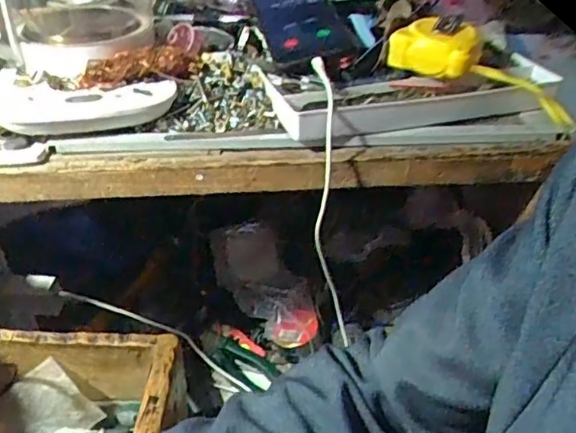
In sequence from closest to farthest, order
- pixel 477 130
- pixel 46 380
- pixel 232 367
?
pixel 46 380 < pixel 477 130 < pixel 232 367

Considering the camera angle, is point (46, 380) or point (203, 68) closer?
point (46, 380)

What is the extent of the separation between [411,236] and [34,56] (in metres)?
0.51

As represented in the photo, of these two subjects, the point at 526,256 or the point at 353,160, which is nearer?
the point at 526,256

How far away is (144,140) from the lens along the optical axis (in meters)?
0.52

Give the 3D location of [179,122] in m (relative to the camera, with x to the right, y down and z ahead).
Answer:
(-0.099, -0.086, 0.536)

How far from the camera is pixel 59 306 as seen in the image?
0.65m

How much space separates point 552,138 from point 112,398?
45.5 cm

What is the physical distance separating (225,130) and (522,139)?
268mm

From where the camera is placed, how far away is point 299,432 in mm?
370

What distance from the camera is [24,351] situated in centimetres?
47.9

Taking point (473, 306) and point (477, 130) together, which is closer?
point (473, 306)

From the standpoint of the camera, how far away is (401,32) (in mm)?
554

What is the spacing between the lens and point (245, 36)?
24.49 inches

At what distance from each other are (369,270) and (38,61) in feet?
1.60

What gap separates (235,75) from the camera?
585 mm

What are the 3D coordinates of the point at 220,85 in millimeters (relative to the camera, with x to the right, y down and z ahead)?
(-66, -128, 575)

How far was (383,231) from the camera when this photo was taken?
2.622 ft

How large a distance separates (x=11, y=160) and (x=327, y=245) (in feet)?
1.37

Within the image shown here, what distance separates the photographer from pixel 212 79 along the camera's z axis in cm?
57.7

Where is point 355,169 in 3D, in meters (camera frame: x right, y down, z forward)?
(0.059, -0.041, 0.511)

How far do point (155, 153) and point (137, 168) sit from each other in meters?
0.02

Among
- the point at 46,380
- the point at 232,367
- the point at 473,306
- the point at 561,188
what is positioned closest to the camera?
the point at 561,188
